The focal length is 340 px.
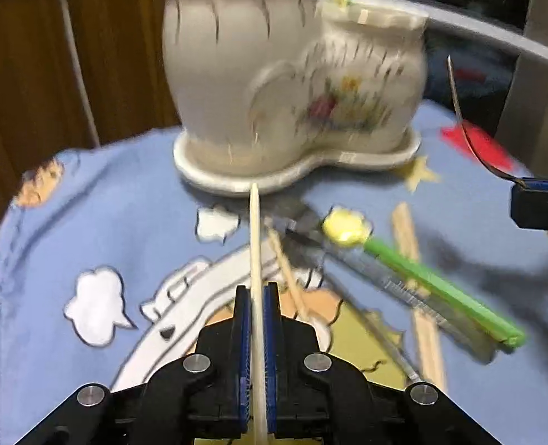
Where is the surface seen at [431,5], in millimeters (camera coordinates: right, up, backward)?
(197, 263, -326)

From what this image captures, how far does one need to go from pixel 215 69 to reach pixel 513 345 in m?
0.21

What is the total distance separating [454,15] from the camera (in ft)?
0.95

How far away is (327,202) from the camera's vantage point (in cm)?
22.5

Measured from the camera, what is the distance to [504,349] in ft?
0.47

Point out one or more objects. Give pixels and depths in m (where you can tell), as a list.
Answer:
- cream double-pot utensil holder (237, 68): 0.151 m
- fork (464, 124)
- blue cartoon cloth (48, 268): 0.169 m
- metal utensil (392, 346): 0.151 m
- pale wooden chopstick (256, 235)

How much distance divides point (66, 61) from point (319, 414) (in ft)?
2.83

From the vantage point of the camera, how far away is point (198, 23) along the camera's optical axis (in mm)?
139

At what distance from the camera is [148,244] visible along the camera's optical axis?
0.19 metres

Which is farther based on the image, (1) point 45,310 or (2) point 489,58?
(2) point 489,58

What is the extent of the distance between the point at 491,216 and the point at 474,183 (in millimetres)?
39

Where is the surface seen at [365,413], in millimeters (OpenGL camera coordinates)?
(20, -41, -63)

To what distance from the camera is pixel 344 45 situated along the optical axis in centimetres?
17.2

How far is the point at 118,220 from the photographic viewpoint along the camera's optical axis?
0.659 feet

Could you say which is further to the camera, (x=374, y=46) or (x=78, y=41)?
(x=78, y=41)

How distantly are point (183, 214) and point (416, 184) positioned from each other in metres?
0.17

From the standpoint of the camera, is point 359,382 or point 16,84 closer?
point 359,382

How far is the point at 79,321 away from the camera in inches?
5.87
